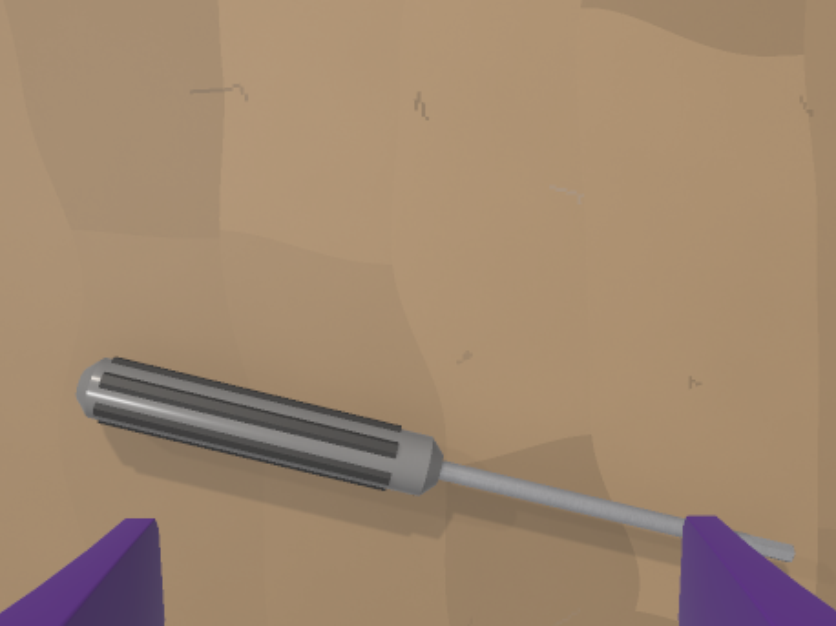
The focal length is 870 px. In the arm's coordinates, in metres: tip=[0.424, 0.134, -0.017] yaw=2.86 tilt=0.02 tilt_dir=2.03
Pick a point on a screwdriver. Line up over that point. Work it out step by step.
Screwdriver: pixel (322, 440)
Spot straight below the gripper: (420, 410)
Error right in the image ≈ -0.020 m
Error up in the image ≈ -0.003 m
Image right, in the arm's axes = (cos(yaw), sin(yaw)) = (cos(2.86), sin(2.86)) = (-0.961, 0.278)
Image up, in the arm's axes = (-sin(yaw), cos(yaw)) = (-0.278, -0.961)
Move = error right * image right + error up * image up = -0.020 * (-0.961, 0.278) + (-0.003) * (-0.278, -0.961) = (0.020, -0.003) m
New position = tip + move = (0.424, 0.134) + (0.020, -0.003) = (0.444, 0.131) m
Length of the move = sqrt(0.020^2 + (-0.003)^2) = 0.02022 m
Lined up already (within 0.02 m)? 0.02022 >= 0.02, so no
